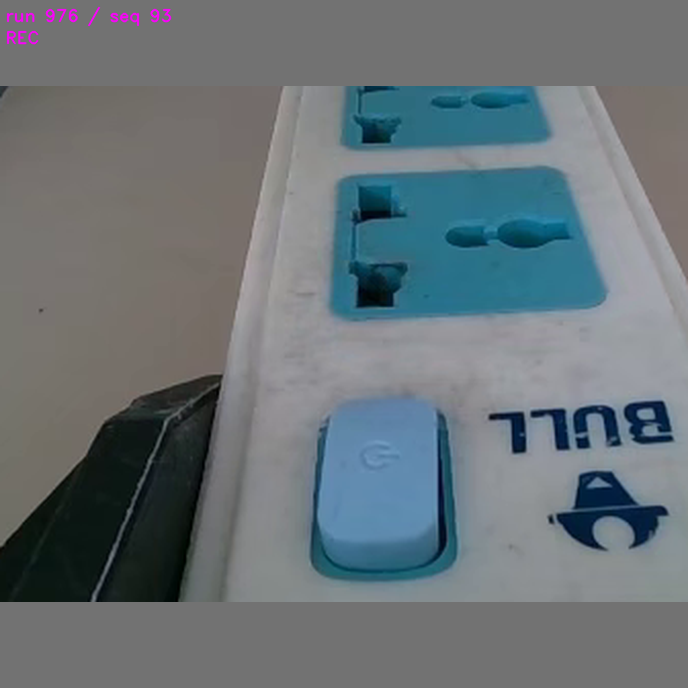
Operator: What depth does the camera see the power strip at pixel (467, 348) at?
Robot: About 89 mm
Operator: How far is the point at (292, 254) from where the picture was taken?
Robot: About 106 mm
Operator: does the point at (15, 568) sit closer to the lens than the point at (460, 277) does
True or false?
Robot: True
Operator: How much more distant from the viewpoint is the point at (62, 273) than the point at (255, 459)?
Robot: About 101 mm
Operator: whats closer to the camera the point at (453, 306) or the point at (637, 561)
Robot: The point at (637, 561)
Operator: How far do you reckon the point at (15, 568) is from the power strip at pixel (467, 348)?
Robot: About 49 mm
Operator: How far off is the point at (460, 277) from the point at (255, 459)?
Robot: About 36 mm
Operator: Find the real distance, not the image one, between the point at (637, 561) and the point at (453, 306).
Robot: About 38 mm
